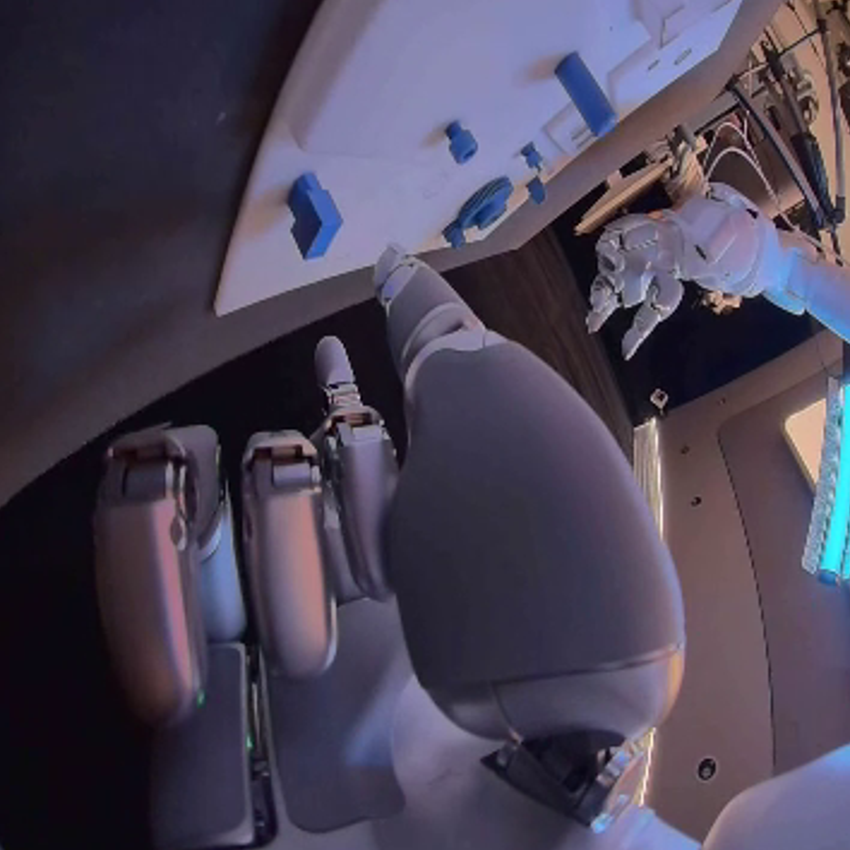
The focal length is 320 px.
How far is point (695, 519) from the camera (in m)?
1.510
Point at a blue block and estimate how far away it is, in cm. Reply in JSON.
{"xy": [318, 219], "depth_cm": 12.3}
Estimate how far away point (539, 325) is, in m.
1.497
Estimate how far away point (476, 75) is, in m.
0.110
